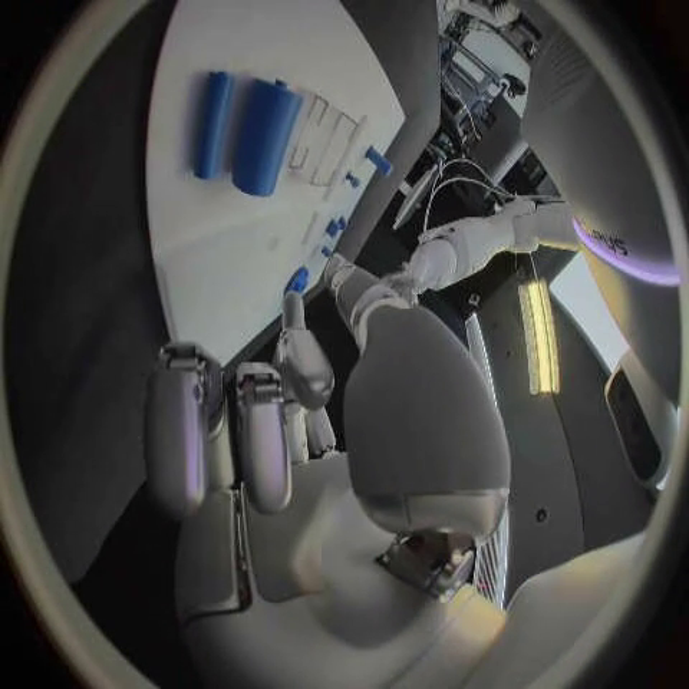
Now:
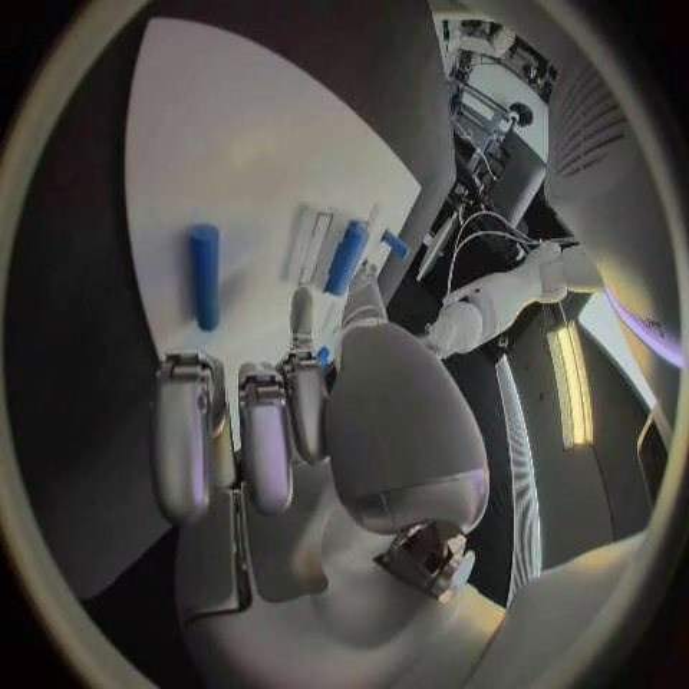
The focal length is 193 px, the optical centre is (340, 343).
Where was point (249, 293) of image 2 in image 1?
hidden
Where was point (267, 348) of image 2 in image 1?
[251, 238]
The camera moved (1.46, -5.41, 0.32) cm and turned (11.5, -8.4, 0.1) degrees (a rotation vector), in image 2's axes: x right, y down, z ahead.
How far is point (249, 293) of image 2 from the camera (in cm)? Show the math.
In image 1: hidden, so can't triangulate
Depth by eye ≈ 13.5 cm
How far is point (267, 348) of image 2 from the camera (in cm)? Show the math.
In image 1: (251, 238)
Lens distortion: too large to triangulate
Depth by eye ≈ 20.3 cm
